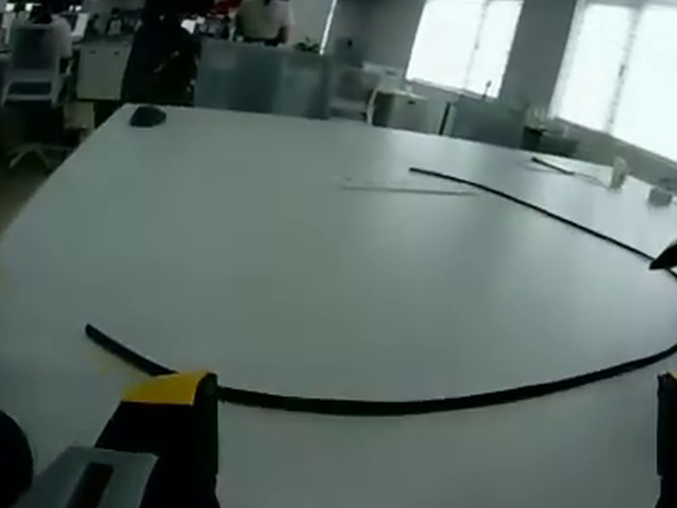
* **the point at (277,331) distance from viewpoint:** 29cm
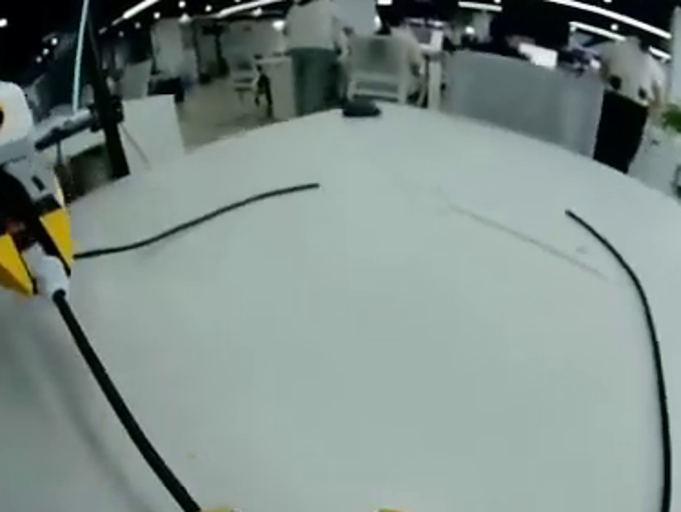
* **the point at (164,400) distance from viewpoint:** 23cm
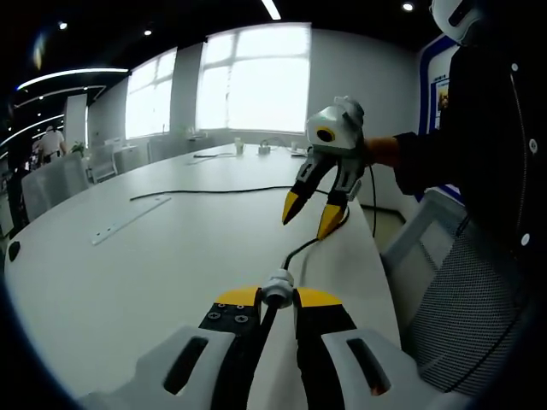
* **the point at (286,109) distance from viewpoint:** 219cm
